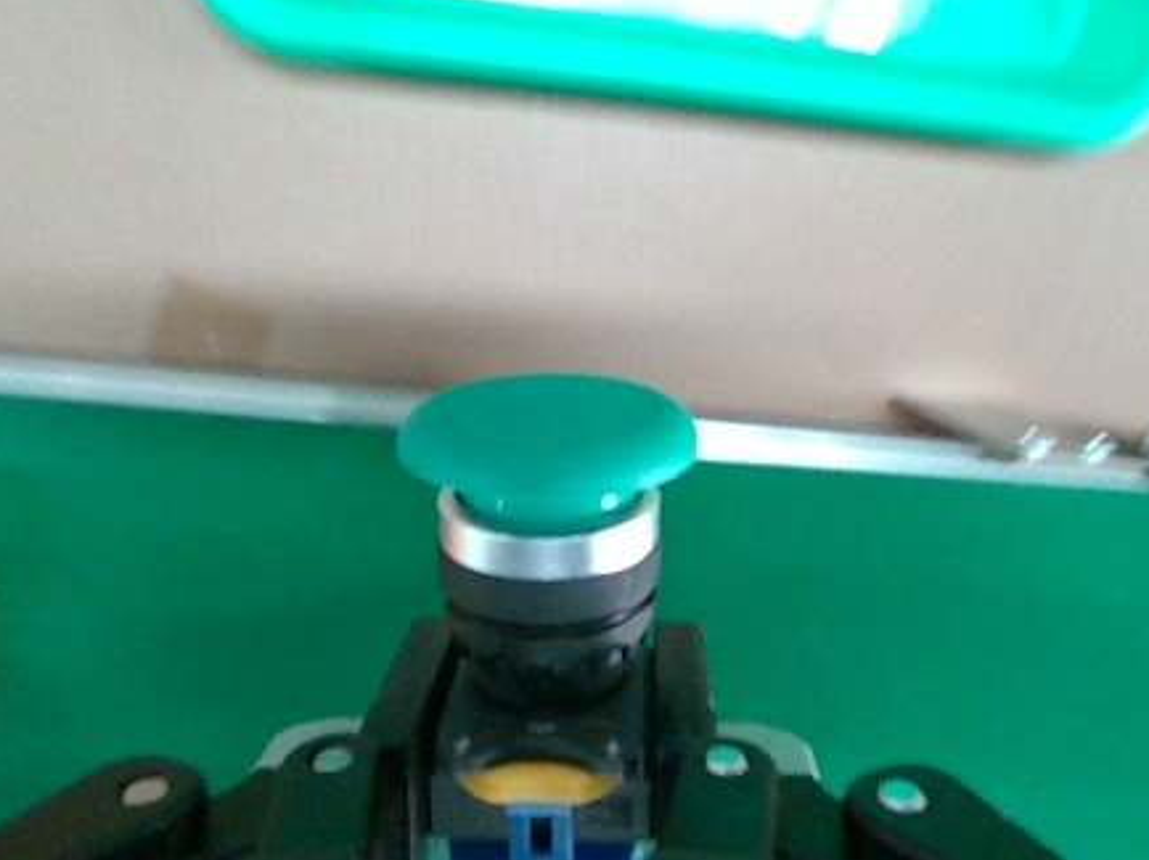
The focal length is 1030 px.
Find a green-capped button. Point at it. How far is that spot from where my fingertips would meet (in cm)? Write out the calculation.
Where the fingertips would meet: pixel (561, 687), depth ≈ 16.4 cm
Green-capped button: pixel (544, 453), depth ≈ 13.1 cm
Ahead = object depth − fingertip depth = 13.1 − 16.4 = -3.3 cm
Right of the fingertips ≈ 0.0 cm
Down from the fingertips ≈ -4.2 cm
Distance = √(ahead² + right² + down²) = √((-3.3)² + 0.0² + (-4.2)²) = 5.3 cm
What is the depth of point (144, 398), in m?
0.202
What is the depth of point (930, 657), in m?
0.227
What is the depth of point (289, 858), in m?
0.095
